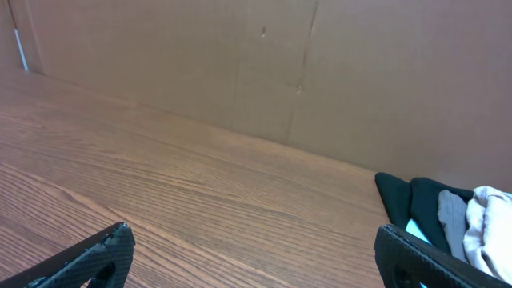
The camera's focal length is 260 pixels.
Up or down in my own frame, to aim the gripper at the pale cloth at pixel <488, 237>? down
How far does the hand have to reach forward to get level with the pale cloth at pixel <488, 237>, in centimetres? 18.5 centimetres
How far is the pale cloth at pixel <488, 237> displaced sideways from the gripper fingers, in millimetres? right by 305 millimetres
